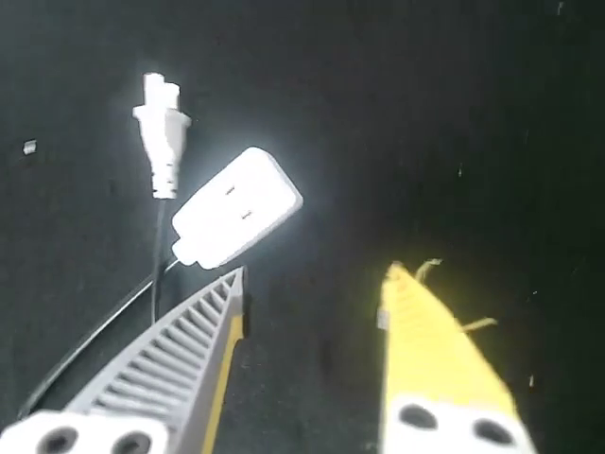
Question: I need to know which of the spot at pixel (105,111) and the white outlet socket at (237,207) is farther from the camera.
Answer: the spot at pixel (105,111)

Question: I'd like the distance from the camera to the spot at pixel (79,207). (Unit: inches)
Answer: 8.2 inches

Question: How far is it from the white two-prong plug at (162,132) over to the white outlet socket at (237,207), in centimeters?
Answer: 4.8 centimeters

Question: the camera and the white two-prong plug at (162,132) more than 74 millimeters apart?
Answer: yep

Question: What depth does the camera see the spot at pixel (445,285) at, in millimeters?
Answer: 176 millimeters

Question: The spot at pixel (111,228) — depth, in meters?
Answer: 0.203 meters

